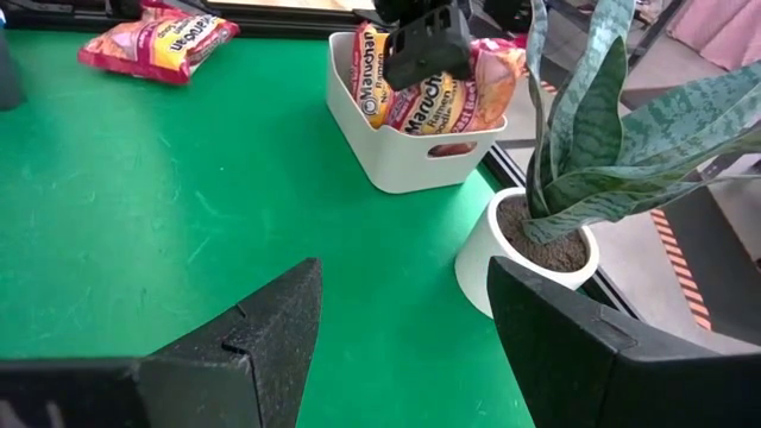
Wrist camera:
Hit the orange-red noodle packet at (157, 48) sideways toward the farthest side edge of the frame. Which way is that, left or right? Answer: right
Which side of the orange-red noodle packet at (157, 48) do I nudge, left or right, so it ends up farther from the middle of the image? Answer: right
